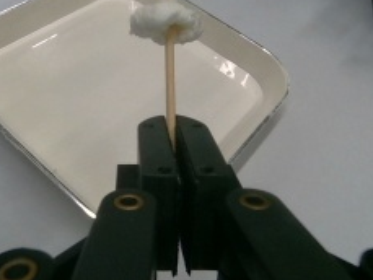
Prompt: Does the white square dish @ <33, 13> fall at a range of less than 30 cm from the camera? Return JSON.
Response: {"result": true}

Prompt: Could you check if the spot at pixel <64, 173> is closer to the camera than 8 cm? Return JSON.
Response: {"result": false}

Prompt: How far does the camera sit from the spot at pixel <251, 22>? I need it in cm. Return JSON.
Response: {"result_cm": 27.3}

Prompt: So how far away from us is the spot at pixel <114, 186> in this picture? I need it in cm. Return JSON.
Response: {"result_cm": 16.3}

Prompt: What is the distance between the camera and the spot at pixel <289, 199>? I need it in cm. Return JSON.
Response: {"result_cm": 19.0}

Prompt: ok so the spot at pixel <212, 34> and the spot at pixel <7, 75>, which one is further away from the camera in this shot
Return JSON.
Response: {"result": "spot at pixel <212, 34>"}

Prompt: depth of the spot at pixel <248, 90>
I need it in cm. Return JSON.
Response: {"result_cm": 22.5}

